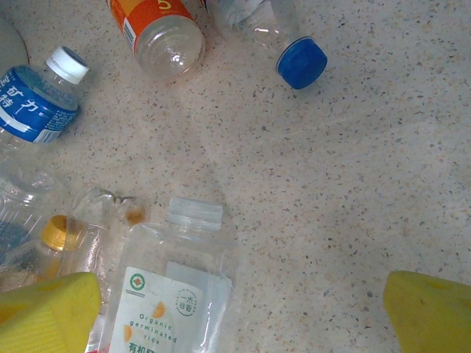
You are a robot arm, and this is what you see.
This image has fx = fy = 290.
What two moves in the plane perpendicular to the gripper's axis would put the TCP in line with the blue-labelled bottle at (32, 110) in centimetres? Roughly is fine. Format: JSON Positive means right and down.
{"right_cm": -19, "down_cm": -1}
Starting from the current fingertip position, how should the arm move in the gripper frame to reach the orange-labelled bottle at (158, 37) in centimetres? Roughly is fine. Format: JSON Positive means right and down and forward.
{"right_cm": -6, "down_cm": -7, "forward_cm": 17}
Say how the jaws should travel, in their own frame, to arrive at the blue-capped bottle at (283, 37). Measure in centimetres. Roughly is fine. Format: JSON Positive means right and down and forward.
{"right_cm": 3, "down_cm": -7, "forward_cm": 15}
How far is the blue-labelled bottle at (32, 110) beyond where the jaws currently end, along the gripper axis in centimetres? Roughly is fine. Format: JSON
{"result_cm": 19}
